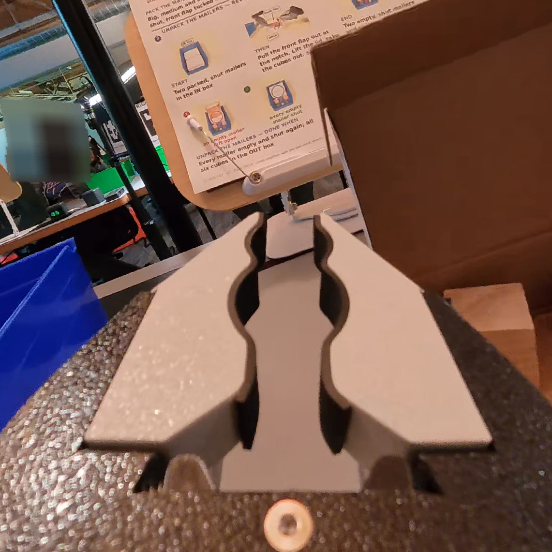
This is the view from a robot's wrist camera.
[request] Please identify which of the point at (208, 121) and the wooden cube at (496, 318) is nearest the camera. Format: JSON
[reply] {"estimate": "wooden cube at (496, 318)"}
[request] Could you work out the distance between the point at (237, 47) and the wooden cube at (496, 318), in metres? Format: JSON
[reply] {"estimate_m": 0.340}
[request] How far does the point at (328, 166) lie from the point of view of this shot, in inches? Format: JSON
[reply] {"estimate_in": 14.0}
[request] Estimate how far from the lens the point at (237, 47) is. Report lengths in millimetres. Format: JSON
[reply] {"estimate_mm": 372}
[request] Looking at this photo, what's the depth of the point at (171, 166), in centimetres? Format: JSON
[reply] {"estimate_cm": 38.0}
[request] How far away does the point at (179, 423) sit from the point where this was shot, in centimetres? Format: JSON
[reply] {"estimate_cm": 6.8}
